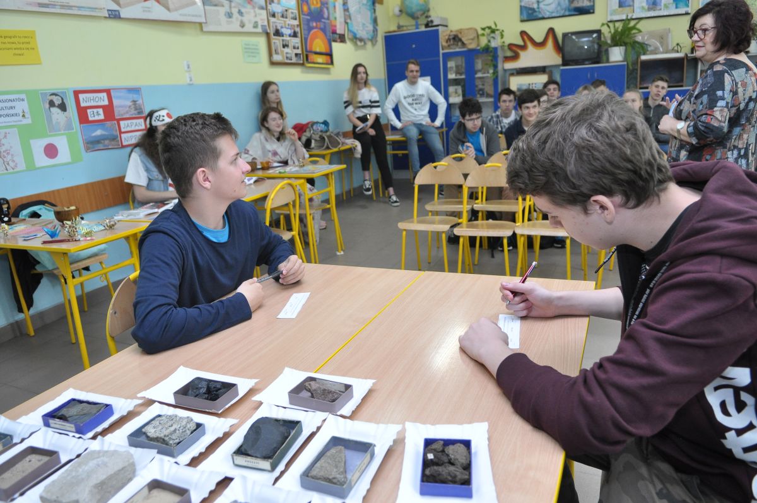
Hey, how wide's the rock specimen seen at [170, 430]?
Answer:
0.2ft
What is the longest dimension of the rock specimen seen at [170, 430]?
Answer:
0.3ft
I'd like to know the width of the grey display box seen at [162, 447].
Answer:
0.2ft
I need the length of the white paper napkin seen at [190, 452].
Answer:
0.7ft
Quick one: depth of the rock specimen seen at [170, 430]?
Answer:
4.0ft
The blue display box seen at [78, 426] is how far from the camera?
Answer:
4.1ft
